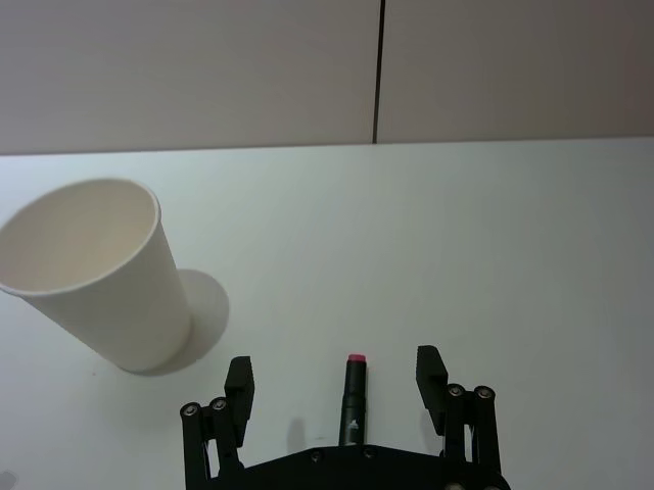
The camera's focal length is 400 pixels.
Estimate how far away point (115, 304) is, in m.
0.232
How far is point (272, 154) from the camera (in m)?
0.470
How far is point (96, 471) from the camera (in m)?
0.271
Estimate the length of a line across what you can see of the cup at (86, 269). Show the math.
Actual size ≈ 12.7 cm
Endpoints: (63, 187), (112, 362)
Apparent size = √((112 − 63)² + (362 − 187)²) = 182 px
